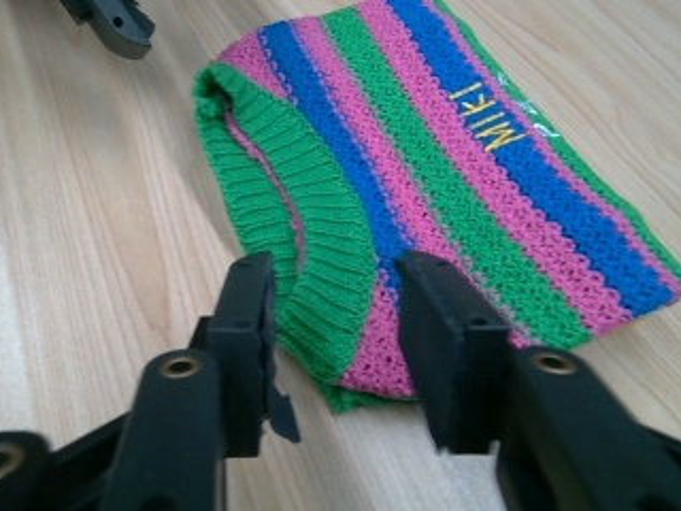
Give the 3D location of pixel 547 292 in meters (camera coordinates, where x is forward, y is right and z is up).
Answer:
(0.153, 0.065, -0.012)

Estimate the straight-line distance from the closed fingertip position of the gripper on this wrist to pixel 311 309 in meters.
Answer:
0.024

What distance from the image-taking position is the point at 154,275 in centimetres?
15.0

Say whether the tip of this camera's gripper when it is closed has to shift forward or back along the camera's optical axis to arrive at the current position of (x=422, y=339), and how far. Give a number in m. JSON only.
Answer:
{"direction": "back", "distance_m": 0.026}

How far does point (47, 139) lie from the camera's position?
0.560ft

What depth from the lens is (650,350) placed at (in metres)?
0.172

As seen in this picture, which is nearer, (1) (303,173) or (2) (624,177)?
(1) (303,173)

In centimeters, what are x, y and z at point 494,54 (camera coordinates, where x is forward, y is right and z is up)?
(24.6, 7.9, 10.4)

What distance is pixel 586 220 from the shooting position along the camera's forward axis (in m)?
0.163

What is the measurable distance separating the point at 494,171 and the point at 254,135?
0.291 feet

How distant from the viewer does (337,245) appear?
0.484ft

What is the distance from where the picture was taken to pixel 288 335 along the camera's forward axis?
133mm

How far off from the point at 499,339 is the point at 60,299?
13.3 cm

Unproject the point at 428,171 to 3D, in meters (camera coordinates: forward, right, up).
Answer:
(0.169, 0.031, 0.030)

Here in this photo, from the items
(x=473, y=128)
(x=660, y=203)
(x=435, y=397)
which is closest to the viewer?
(x=435, y=397)

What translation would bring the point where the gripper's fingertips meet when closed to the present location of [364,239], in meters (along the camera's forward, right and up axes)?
(0.039, 0.009, 0.012)

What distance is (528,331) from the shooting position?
147 mm

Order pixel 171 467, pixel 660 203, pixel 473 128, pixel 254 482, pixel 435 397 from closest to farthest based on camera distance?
pixel 171 467
pixel 435 397
pixel 254 482
pixel 473 128
pixel 660 203

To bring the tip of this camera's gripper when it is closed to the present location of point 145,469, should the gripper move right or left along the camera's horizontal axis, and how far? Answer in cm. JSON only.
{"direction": "left", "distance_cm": 2.0}

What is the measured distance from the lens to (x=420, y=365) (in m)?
0.089

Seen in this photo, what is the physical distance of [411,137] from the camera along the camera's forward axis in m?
0.176

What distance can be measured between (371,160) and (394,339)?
69mm

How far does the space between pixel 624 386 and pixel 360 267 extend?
9.8 cm

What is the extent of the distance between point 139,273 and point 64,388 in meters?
0.042

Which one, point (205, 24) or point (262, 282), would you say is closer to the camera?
point (262, 282)

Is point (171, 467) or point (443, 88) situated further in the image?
point (443, 88)

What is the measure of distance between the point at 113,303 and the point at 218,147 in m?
0.069
